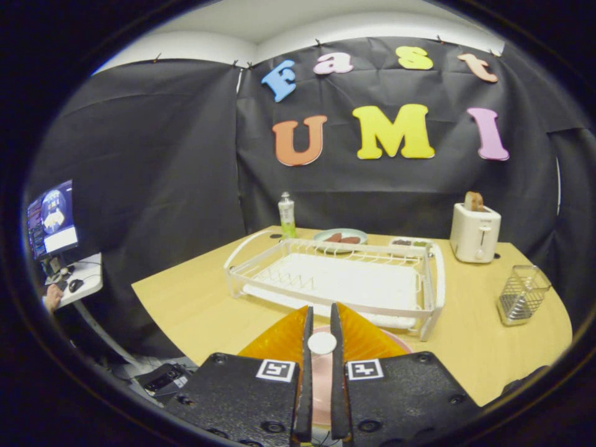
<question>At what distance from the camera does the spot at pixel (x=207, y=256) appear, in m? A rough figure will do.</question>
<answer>0.66 metres</answer>
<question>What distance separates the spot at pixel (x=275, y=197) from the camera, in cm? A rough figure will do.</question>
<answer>103 centimetres</answer>
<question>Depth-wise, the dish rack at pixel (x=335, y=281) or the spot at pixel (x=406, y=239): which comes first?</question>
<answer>the dish rack at pixel (x=335, y=281)</answer>
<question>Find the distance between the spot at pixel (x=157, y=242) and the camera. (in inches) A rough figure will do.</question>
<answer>31 inches</answer>
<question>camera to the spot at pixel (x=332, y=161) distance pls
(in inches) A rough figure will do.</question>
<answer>33 inches</answer>
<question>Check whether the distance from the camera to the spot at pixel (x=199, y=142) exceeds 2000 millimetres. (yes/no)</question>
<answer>no</answer>
